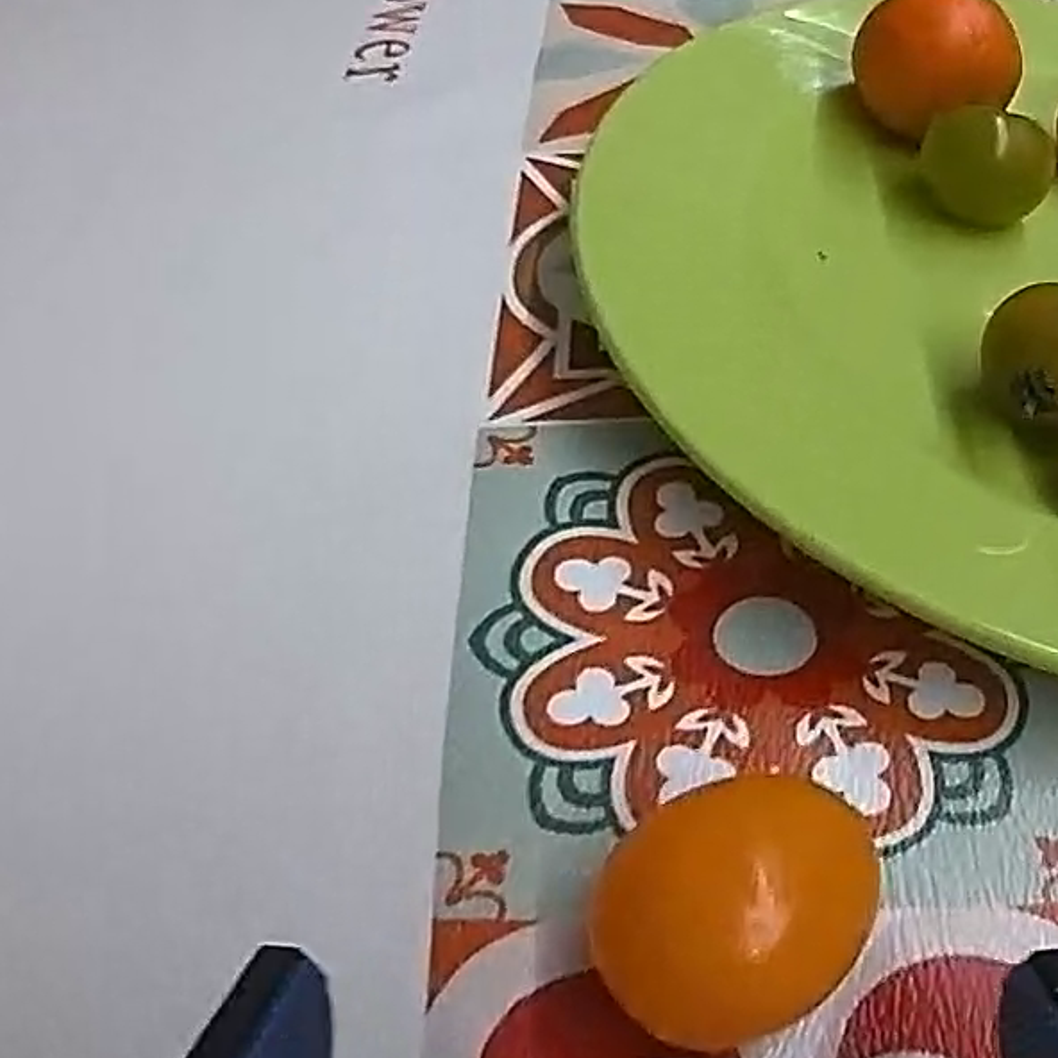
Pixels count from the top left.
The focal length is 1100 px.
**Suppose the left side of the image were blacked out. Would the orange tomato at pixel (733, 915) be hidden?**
No

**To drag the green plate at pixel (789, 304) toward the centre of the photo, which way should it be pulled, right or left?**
Left

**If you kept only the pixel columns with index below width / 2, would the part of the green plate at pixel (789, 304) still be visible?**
No

